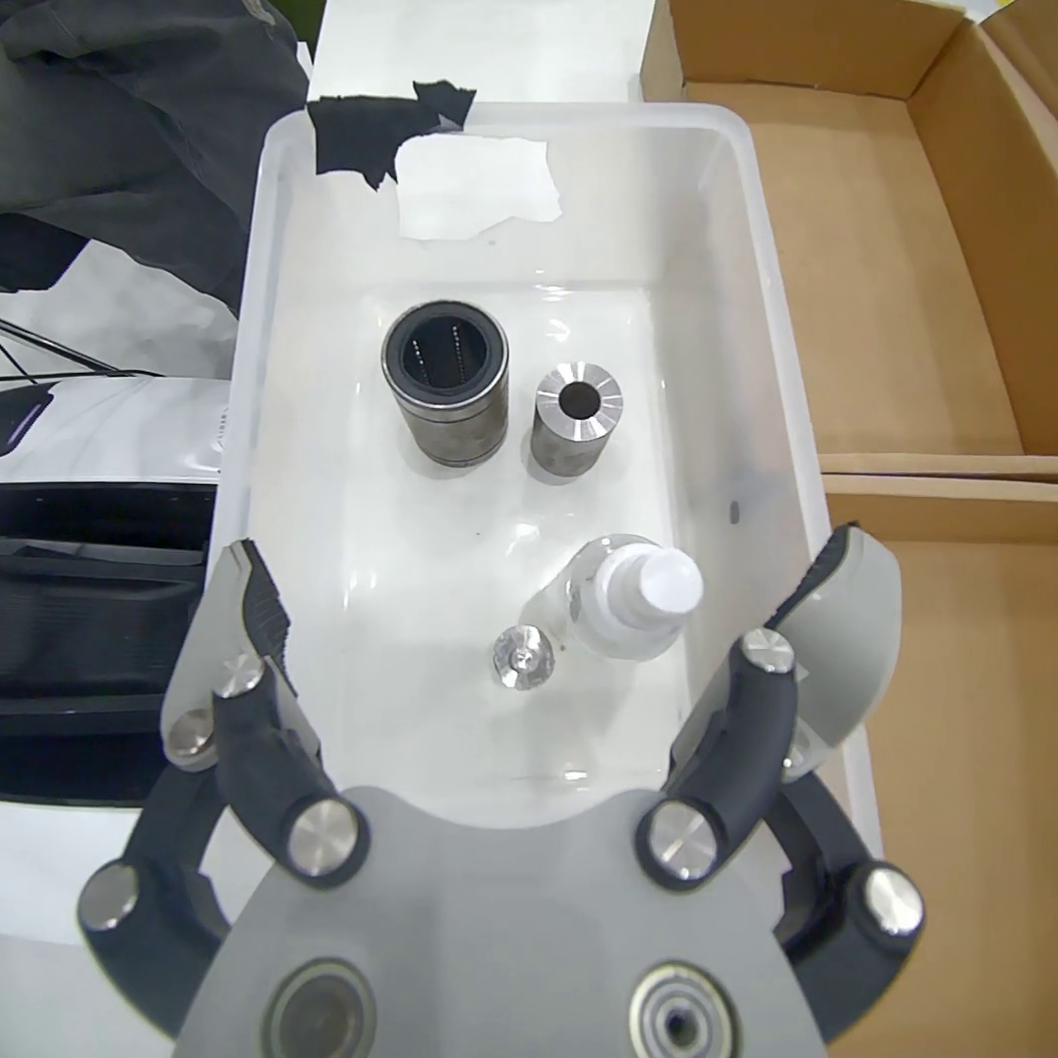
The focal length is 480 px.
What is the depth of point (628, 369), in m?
0.27
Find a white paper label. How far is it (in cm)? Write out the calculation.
Pixel: (476, 184)
Opposite edges: (397, 192), (552, 178)
Size in the image = √((552 - 397)² + (192 - 178)²) = 156 px
True size ≈ 7.2 cm
Distance = focal length × true size / size in the image = 480 × 7.2 / 156 = 22.2 cm
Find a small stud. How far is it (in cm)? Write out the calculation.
Pixel: (524, 655)
Opposite edges: (493, 657), (554, 657)
Size in the image = 554 - 493 = 61 px
True size ≈ 2.4 cm
Distance = focal length × true size / size in the image = 480 × 2.4 / 61 = 18.9 cm
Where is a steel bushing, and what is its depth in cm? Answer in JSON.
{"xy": [576, 417], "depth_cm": 21.4}
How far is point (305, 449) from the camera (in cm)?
25.1
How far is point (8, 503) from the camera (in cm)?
48.4
